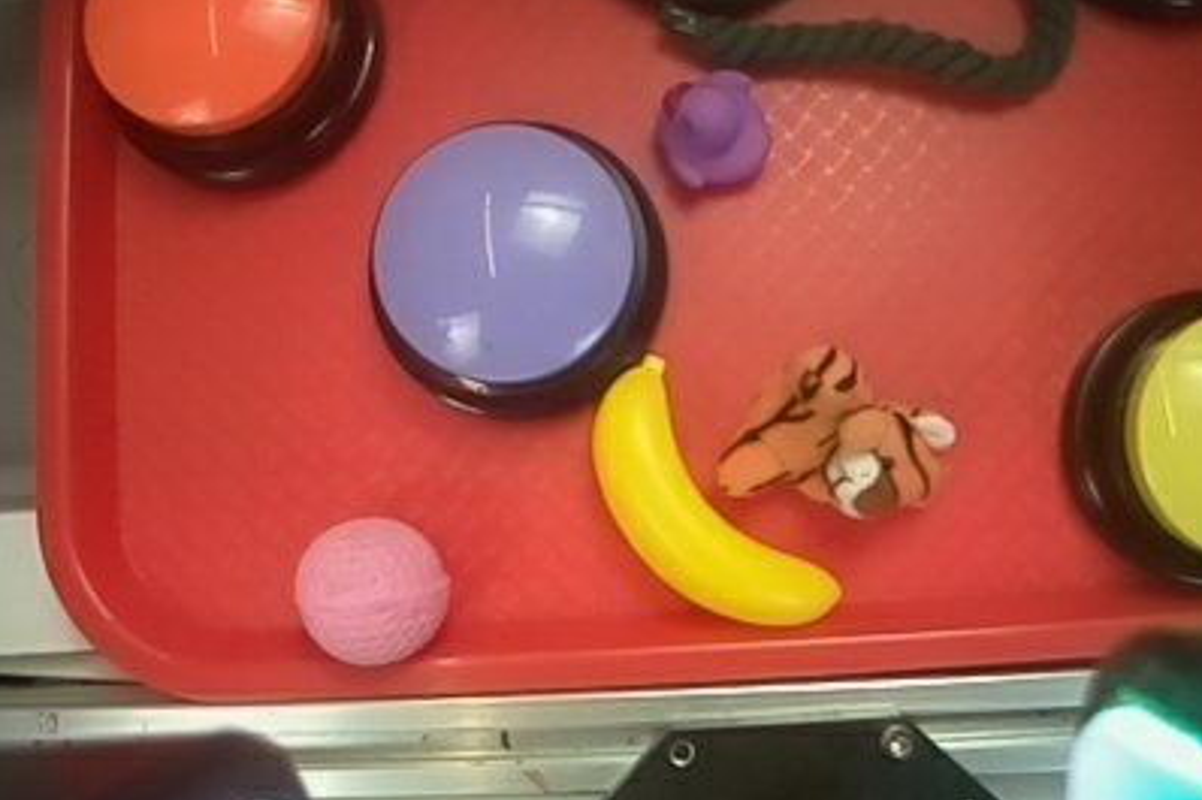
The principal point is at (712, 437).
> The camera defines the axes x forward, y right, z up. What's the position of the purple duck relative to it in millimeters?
[281, 0, 86]
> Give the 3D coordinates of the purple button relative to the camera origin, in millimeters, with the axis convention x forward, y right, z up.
[272, -54, 48]
